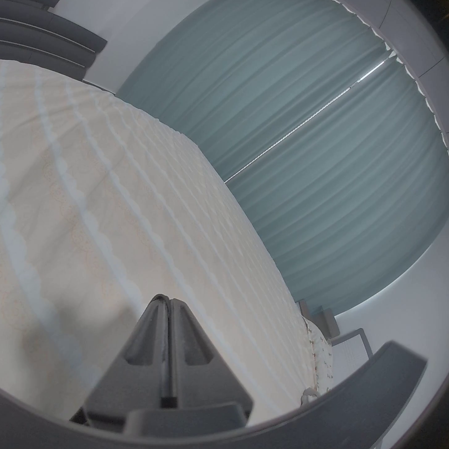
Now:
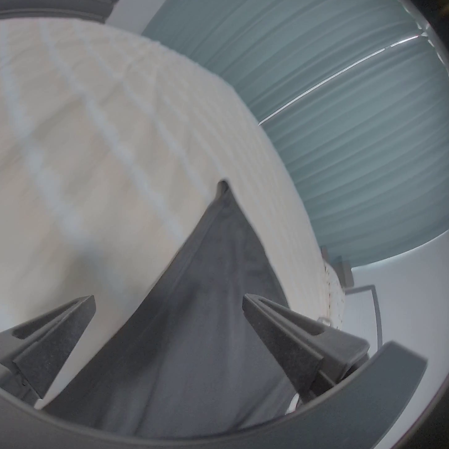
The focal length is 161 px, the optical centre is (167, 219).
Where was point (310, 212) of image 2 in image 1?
[283, 268]
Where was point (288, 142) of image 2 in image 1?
[255, 200]
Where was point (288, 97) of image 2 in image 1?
[253, 154]
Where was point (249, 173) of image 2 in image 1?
[195, 265]
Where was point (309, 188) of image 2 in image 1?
[280, 244]
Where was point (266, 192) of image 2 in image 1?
[223, 283]
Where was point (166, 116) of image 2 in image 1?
[34, 199]
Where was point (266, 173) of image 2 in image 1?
[226, 249]
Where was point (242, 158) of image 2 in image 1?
[185, 244]
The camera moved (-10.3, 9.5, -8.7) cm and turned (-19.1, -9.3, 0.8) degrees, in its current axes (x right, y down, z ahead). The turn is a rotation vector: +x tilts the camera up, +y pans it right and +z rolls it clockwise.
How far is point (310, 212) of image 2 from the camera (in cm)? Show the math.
Match in image 1: (283, 268)
Lens distortion: too large to triangulate
Depth by eye ≈ 116.5 cm
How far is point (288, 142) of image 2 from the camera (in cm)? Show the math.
Match in image 1: (255, 200)
Lens distortion: too large to triangulate
Depth by eye ≈ 103.6 cm
